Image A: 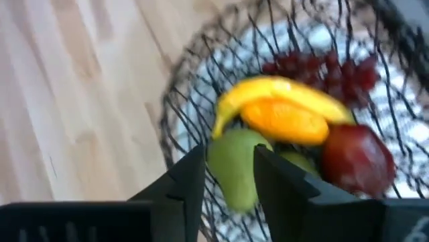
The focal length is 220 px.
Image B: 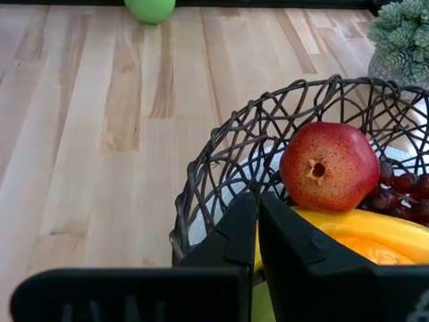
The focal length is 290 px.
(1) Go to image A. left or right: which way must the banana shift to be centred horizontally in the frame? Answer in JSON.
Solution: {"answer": "left"}
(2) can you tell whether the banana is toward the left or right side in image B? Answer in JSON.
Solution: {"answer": "right"}
